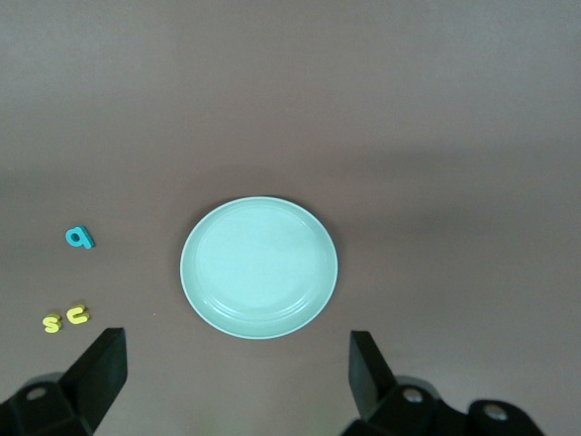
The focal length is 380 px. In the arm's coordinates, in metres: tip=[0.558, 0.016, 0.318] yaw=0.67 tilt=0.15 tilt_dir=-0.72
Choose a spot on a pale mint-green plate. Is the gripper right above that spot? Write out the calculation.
Pale mint-green plate: at (258, 260)
Where the gripper would land: (247, 181)
Gap right in the image ≈ 0.011 m
Gap up in the image ≈ -0.104 m
Image right, in the arm's axes = (cos(yaw), sin(yaw)) = (cos(0.67), sin(0.67)) = (0.784, 0.621)
Image up, in the arm's axes = (-sin(yaw), cos(yaw)) = (-0.621, 0.784)
Move = gap right · image right + gap up · image up = 0.011 · (0.784, 0.621) + (-0.104) · (-0.621, 0.784) = (0.073, -0.075) m
Target = tip + move = (0.558, 0.016) + (0.073, -0.075) = (0.631, -0.059) m
Length of the move = √(0.073² + (-0.075)²) = 0.105 m
Lined up (within 0.02 m)? 0.105 ≥ 0.02, so no
